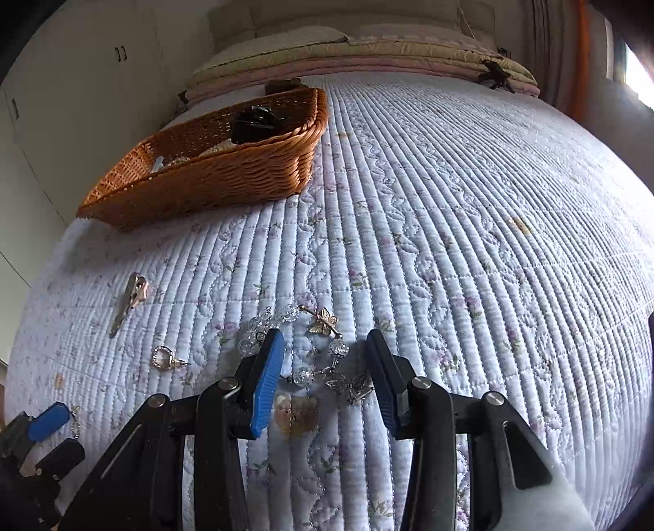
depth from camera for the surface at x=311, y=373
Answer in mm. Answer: 115 millimetres
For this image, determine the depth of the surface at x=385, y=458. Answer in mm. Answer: 85 millimetres
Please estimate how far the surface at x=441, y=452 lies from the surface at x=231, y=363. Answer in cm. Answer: 11.1 centimetres
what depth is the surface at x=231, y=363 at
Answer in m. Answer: 0.123 metres
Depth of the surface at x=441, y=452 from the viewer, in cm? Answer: 4.5 centimetres
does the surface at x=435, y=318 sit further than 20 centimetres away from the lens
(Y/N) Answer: N
